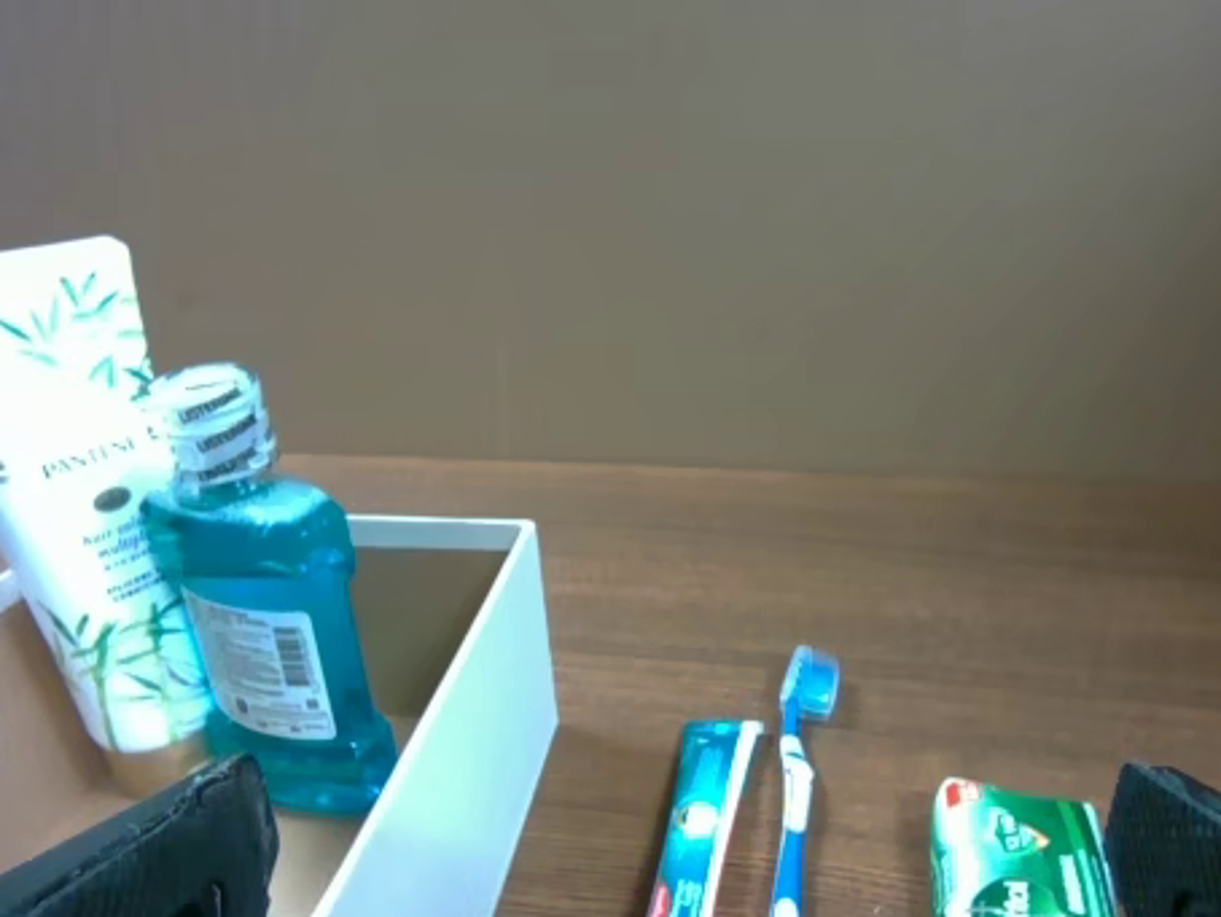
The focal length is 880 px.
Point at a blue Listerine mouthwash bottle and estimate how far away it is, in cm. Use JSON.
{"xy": [246, 525], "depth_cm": 28.2}
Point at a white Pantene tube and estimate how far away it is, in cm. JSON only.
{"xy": [12, 332], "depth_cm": 27.8}
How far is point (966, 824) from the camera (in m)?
0.299
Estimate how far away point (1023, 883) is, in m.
0.273
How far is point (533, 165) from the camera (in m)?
0.554
